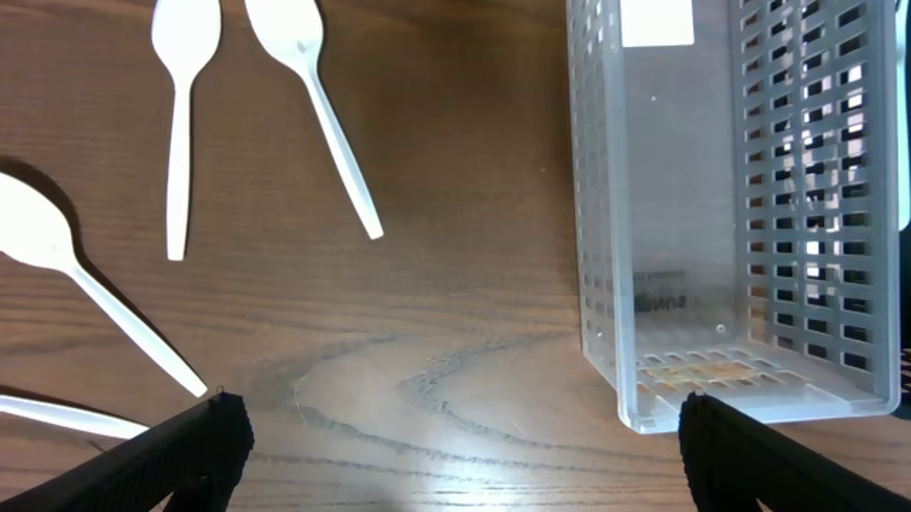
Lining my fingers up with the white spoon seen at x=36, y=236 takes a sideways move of 0.240 metres left.
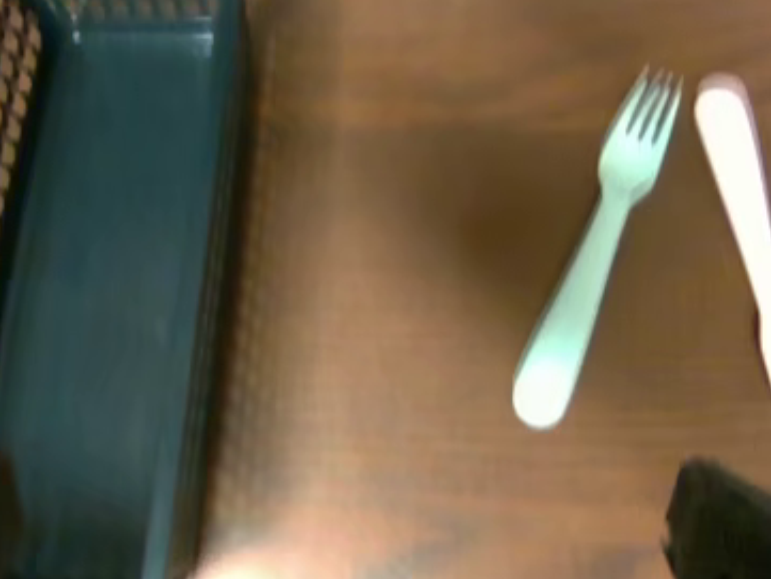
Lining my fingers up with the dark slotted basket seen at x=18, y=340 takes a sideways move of 0.148 metres left.
